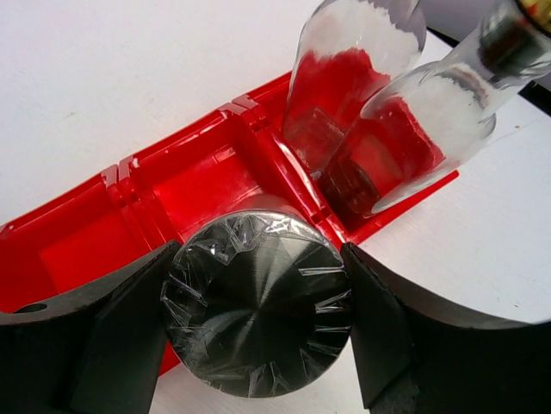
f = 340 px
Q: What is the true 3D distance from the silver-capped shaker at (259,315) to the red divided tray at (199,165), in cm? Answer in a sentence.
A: The real-world distance between the silver-capped shaker at (259,315) and the red divided tray at (199,165) is approximately 25.6 cm.
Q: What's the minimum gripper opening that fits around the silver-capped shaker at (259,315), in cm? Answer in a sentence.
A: The silver-capped shaker at (259,315) is approximately 6.1 cm in width.
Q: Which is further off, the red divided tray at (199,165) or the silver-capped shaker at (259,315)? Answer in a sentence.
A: In terms of distance to the camera, between the red divided tray at (199,165) and the silver-capped shaker at (259,315) the larger belongs to the red divided tray.
